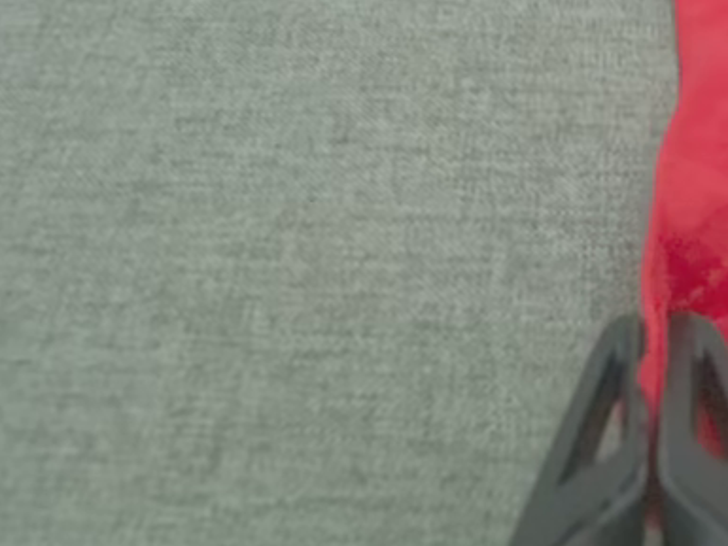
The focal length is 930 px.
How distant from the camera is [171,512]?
0.406ft

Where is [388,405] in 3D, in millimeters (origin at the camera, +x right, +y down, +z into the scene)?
(4, 18, 125)

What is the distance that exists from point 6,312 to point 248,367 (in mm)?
37

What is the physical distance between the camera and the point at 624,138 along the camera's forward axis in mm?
144

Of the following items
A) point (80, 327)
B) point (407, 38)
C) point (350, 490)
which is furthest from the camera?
point (407, 38)

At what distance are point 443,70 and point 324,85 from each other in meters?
0.020

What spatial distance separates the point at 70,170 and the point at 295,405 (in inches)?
2.29

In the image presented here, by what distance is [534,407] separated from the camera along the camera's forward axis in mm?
120

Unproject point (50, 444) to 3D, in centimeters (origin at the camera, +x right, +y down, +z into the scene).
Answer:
(-3.9, 2.2, 13.3)

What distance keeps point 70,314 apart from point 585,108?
0.082 meters

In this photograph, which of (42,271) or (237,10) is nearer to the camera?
(42,271)

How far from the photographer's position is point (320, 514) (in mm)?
119

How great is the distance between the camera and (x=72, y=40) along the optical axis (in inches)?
7.13

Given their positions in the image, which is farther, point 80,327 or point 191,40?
point 191,40

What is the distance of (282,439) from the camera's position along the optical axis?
0.413 feet

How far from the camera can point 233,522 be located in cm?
12.1

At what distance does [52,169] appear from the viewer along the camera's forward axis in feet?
0.531

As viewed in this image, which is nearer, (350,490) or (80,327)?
(350,490)

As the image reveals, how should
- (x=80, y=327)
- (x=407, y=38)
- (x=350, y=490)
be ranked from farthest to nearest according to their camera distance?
1. (x=407, y=38)
2. (x=80, y=327)
3. (x=350, y=490)

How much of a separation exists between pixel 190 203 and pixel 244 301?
21mm

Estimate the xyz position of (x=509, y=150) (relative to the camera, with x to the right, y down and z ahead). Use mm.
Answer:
(23, -20, 147)

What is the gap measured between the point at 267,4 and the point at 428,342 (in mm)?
80

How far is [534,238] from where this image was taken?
136 mm
